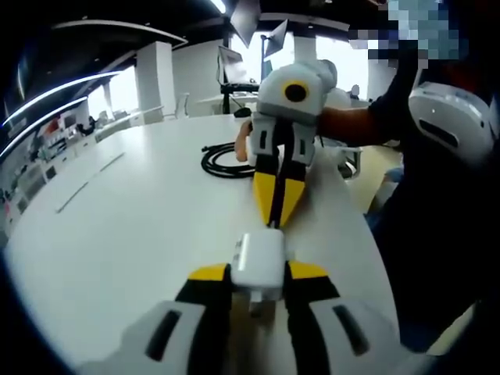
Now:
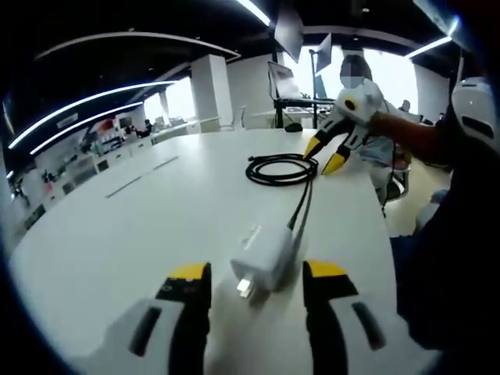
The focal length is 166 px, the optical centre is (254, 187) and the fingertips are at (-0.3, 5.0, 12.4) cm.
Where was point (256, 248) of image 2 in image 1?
[253, 265]
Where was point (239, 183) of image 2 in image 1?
[196, 178]
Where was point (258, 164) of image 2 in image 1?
[213, 154]
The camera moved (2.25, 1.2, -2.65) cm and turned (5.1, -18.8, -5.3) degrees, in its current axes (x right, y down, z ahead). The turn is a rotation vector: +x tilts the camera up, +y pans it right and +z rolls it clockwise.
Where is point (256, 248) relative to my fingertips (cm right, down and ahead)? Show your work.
Match in image 1: (253, 265)
Lens distortion: small
Without the rotation = (253, 265) rotated by (-5.1, 18.8, 5.3) degrees = (302, 290)
Parallax in x = 302 - 256 = 46 px
Pixels from centre = 302 - 254 = 48 px
Depth = (focal length × move right - pixels from centre × move ahead) / parallax = (166 × 2.25 - 48 × (-2.65)) / 46 = (373.5 - (-127.2)) / 46 = 500.7 / 46 = 10.9 cm
Right of the camera ≈ 0.2 cm
Down from the camera ≈ 4.2 cm
Offset = (right, down, depth) - fingertips = (0.2, 4.2, 10.9) - (-0.3, 5.0, 12.4) = (0.5, -0.8, -1.5) cm
Between the fingers? yes
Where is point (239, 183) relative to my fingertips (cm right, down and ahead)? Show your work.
Match in image 1: (196, 178)
Lens distortion: too large to triangulate
Depth by eye ≈ 29.6 cm
Right of the camera = (x - centre x) × depth / focal length = (239 - 254) × 29.6 / 166 = -2.7 cm
Down from the camera = (y - centre y) × depth / focal length = (183 - 187) × 29.6 / 166 = -0.7 cm
Offset = (right, down, depth) - fingertips = (-2.7, -0.7, 29.6) - (-0.3, 5.0, 12.4) = (-2.4, -5.7, 17.2) cm
Between the fingers? no
